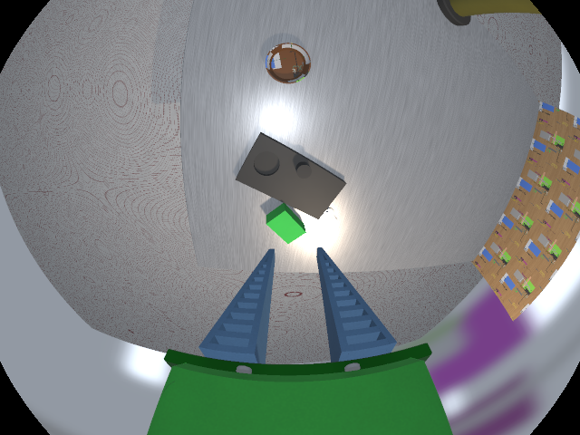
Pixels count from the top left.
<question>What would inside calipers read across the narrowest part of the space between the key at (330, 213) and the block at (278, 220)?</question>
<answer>about 4cm</answer>
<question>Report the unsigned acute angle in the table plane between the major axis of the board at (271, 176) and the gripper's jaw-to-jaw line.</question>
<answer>about 34 degrees</answer>
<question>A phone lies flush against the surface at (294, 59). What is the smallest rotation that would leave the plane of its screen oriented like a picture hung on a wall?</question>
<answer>about 89 degrees</answer>
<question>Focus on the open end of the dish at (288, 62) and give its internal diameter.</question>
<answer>about 6cm</answer>
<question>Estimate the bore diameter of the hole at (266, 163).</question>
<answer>about 4cm</answer>
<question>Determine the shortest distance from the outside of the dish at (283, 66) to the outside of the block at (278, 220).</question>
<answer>about 20cm</answer>
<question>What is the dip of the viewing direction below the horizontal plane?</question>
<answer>about 55 degrees</answer>
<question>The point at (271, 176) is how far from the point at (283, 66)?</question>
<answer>about 18cm</answer>
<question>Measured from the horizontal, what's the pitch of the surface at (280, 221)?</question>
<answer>about 1 degree</answer>
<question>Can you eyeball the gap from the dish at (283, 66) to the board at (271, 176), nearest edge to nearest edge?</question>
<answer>about 8cm</answer>
